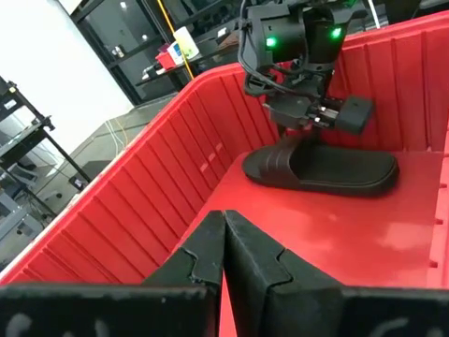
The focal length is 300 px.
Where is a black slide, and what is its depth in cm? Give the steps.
Position in the image: (323, 168)
Opposite edges: (246, 157), (395, 175)
Size in pixels = sqrt((395 - 246)^2 + (175 - 157)^2) = 150 px
True size ≈ 25.9 cm
Depth = focal length * true size / size in pixels = 300 * 25.9 / 150 = 51.8 cm
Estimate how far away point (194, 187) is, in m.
0.606
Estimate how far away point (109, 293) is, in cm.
3.4
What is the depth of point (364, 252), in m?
0.398
